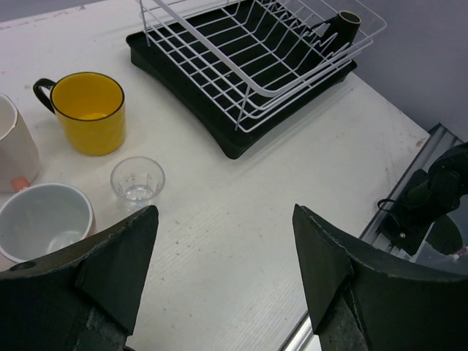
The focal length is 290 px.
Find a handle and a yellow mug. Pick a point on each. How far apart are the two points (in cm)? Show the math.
Handle: at (46, 83), depth ≈ 37.0 cm
Yellow mug: at (86, 100), depth ≈ 41.6 cm
Offset across the image ≈ 3.0 cm
Depth offset = 41.6 - 37.0 = 4.6 cm
Distance = √(offset across the image² + depth offset²) = √(3.0² + 4.6²) = 5.5 cm
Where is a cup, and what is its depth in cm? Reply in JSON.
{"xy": [18, 150], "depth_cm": 31.3}
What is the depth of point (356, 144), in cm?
58.7
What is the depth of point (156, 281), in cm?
35.7
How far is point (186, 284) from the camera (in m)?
0.36
